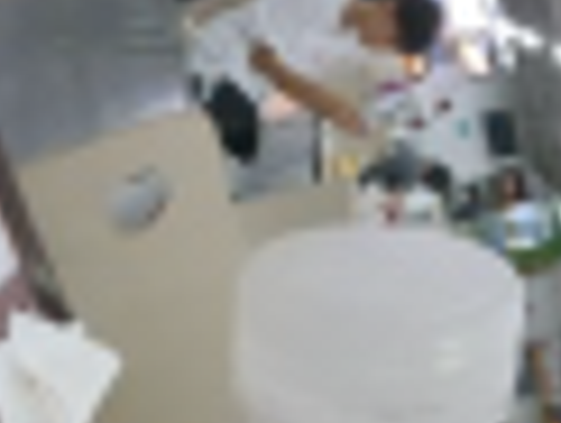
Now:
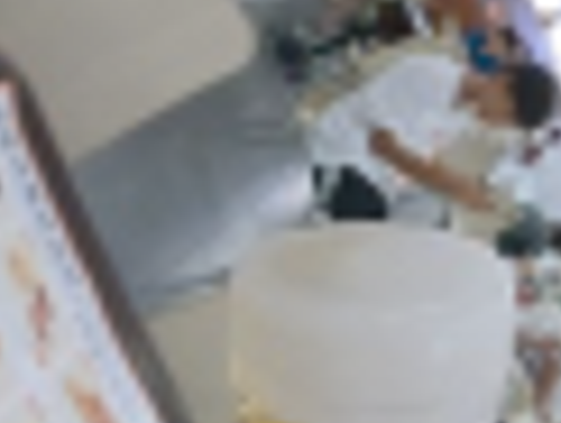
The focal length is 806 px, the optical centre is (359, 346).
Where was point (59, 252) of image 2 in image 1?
out of view
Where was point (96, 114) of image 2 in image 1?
out of view
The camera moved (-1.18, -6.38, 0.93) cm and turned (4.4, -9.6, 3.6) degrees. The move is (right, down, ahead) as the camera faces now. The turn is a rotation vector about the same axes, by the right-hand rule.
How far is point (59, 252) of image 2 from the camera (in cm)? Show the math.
Match in image 1: out of view, so can't triangulate
Depth by eye ≈ 50.1 cm
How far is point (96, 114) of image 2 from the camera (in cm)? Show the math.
Match in image 1: out of view, so can't triangulate
Depth by eye ≈ 65.2 cm
